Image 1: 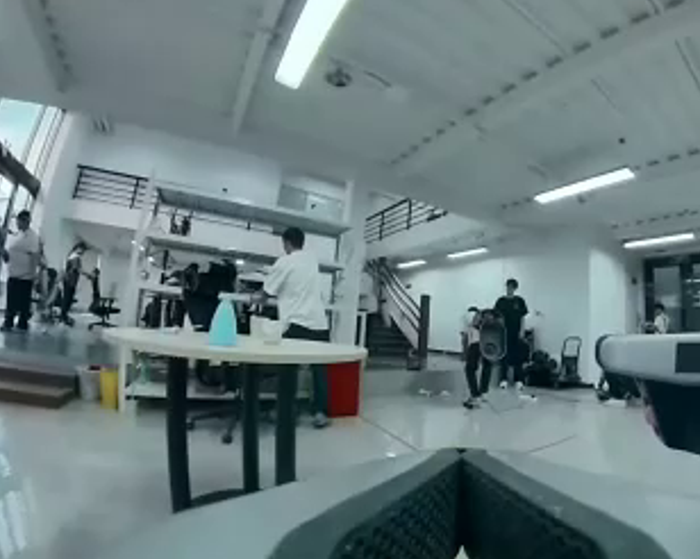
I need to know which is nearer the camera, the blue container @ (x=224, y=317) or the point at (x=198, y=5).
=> the blue container @ (x=224, y=317)
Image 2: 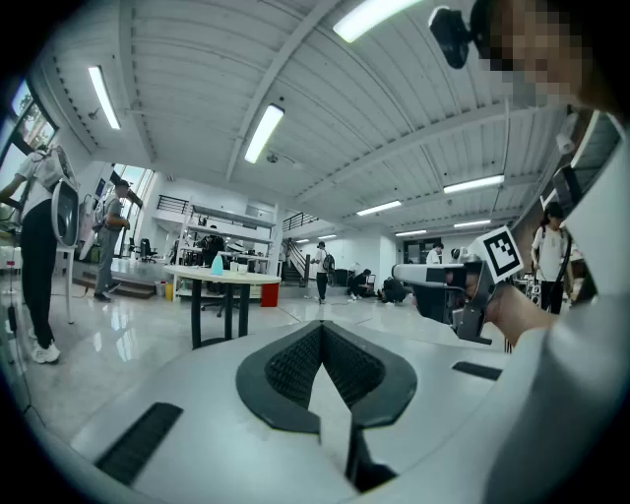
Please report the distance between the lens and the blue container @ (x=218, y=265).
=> 90 cm
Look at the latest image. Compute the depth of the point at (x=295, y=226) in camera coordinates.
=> 649 cm
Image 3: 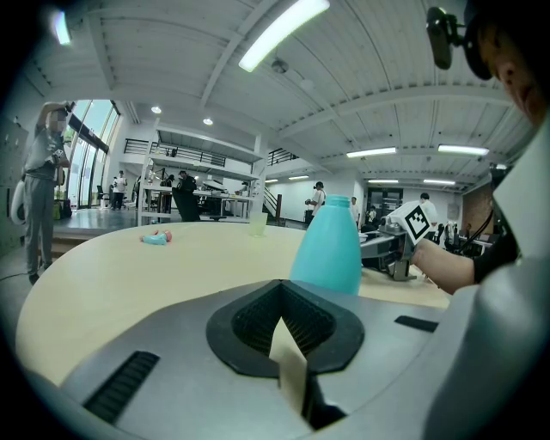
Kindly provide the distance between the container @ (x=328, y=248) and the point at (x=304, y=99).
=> 281 cm
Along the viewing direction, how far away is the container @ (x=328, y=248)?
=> 11 cm
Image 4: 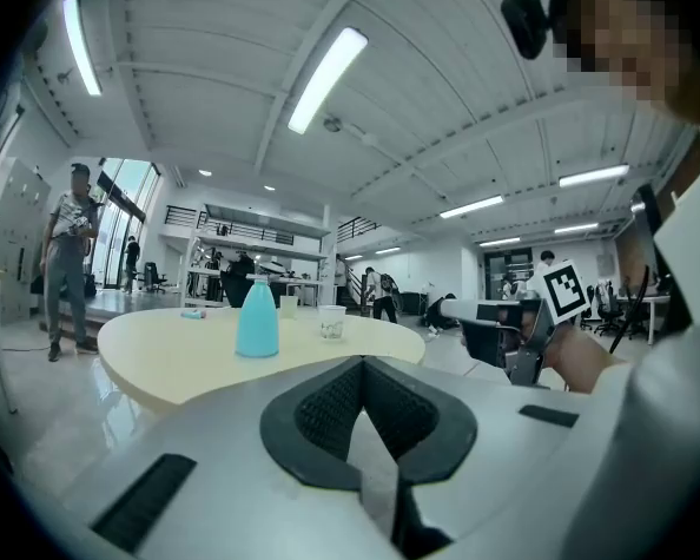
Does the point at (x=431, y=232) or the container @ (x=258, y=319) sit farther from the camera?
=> the point at (x=431, y=232)
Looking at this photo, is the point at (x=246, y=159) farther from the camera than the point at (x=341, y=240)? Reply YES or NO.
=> NO
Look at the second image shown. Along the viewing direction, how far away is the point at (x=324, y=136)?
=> 201 cm
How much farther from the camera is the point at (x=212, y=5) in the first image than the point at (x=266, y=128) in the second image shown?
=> 62 cm
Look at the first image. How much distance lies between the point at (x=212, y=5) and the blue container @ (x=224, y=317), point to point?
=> 240 cm
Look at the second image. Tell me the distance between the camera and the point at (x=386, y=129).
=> 170 cm
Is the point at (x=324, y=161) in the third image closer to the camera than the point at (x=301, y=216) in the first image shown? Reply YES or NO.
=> NO
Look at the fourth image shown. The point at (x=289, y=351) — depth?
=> 34 cm
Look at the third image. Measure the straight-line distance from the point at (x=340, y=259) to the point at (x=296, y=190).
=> 560 cm
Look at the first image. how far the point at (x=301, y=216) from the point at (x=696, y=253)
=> 650 cm
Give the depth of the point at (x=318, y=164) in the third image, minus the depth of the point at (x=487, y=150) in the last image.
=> 260 cm
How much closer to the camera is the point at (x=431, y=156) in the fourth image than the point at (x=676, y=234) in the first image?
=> 185 cm
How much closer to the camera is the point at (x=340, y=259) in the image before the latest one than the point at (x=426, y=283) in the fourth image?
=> 498 cm
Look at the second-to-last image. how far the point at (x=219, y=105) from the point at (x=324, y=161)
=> 363 cm
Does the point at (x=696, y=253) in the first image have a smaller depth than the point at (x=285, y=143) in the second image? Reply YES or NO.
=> NO
